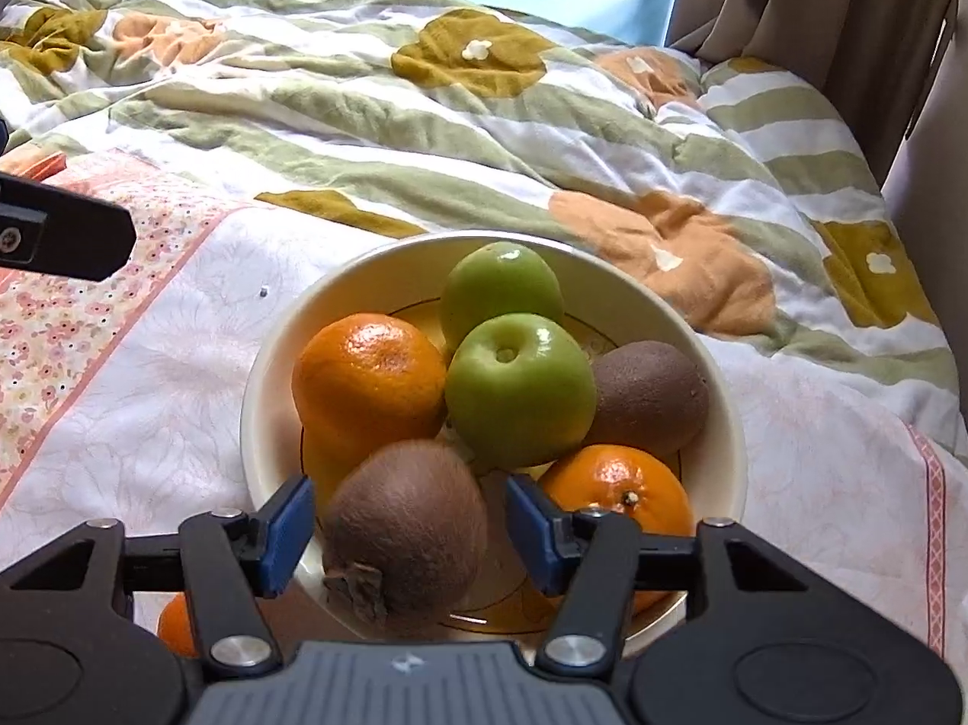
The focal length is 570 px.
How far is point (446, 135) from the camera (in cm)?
70.1
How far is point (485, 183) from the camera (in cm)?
62.5
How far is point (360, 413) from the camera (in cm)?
19.6
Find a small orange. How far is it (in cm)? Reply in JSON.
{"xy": [369, 376], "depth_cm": 19.7}
